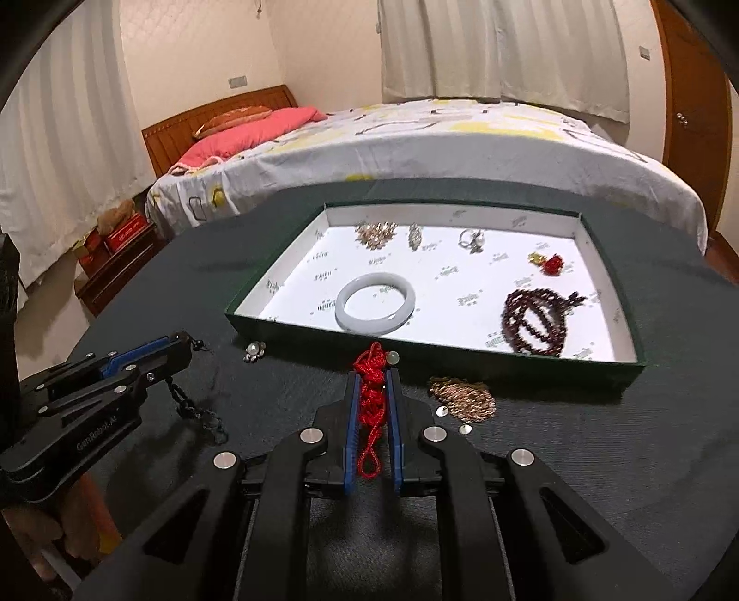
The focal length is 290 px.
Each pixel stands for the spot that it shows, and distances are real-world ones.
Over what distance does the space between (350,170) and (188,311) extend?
0.478 m

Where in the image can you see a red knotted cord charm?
(371, 392)

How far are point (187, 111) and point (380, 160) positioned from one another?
149.7 centimetres

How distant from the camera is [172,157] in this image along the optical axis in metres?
1.099

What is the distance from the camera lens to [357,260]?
0.304m

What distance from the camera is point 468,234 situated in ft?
1.004

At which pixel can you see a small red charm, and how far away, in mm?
(549, 263), 231 mm

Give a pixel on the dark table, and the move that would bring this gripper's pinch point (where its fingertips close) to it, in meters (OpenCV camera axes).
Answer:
(577,439), offset (0.127, 0.045, 0.001)

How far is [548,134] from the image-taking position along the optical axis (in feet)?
1.438

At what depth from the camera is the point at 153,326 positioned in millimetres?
296

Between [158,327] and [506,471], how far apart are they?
0.393m

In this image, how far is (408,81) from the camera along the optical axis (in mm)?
1412

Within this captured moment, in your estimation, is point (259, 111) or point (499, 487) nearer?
point (499, 487)

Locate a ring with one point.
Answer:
[472, 240]

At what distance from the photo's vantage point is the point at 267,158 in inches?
26.92

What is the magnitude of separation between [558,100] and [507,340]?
185.6cm

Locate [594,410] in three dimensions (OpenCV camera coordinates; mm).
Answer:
(149, 68, 139)

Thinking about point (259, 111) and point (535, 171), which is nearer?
point (535, 171)

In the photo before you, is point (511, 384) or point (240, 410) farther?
point (240, 410)

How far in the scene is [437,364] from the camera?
0.572 feet

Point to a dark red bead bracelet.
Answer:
[536,321]

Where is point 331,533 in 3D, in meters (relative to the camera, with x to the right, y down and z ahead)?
(-0.024, 0.126, 0.122)

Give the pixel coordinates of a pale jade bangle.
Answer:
(375, 302)
